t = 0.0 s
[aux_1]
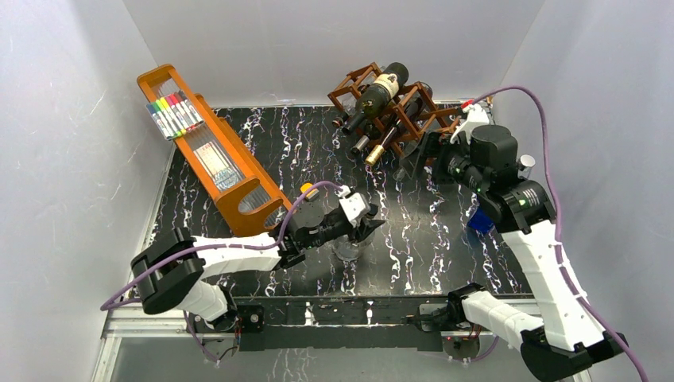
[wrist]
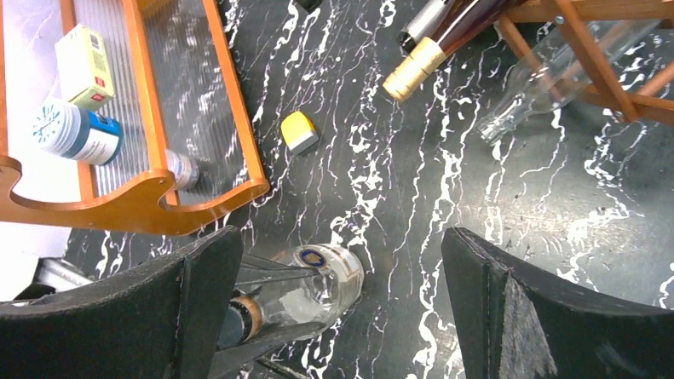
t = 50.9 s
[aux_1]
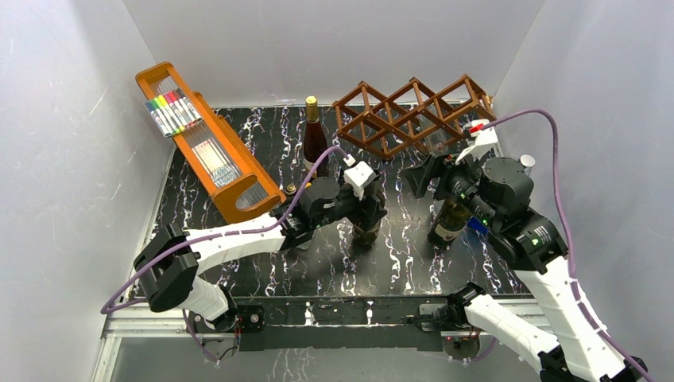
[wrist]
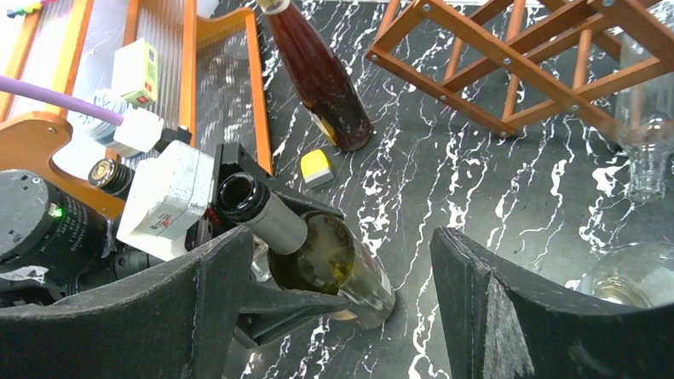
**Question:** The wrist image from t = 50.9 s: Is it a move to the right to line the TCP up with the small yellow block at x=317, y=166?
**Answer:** No.

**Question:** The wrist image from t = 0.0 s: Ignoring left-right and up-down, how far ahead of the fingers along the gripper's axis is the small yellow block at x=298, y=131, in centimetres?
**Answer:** Along where the gripper points, the separation between its tips and the small yellow block at x=298, y=131 is 32.6 cm.

